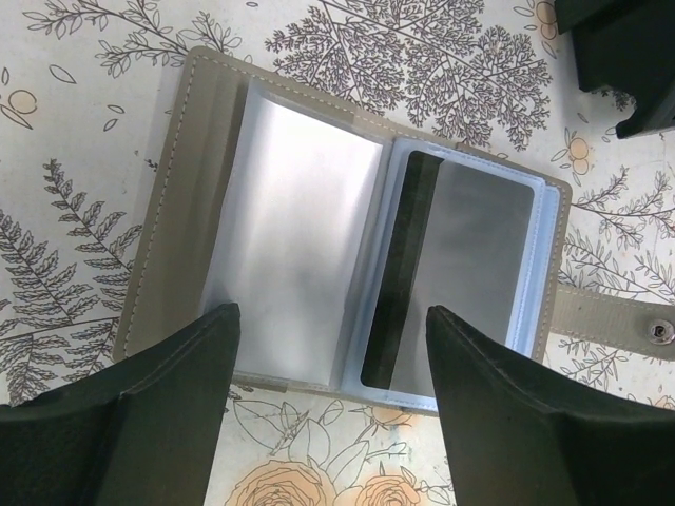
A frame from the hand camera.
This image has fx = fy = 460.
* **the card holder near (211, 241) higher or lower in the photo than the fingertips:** higher
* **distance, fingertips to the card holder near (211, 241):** 4.8 centimetres
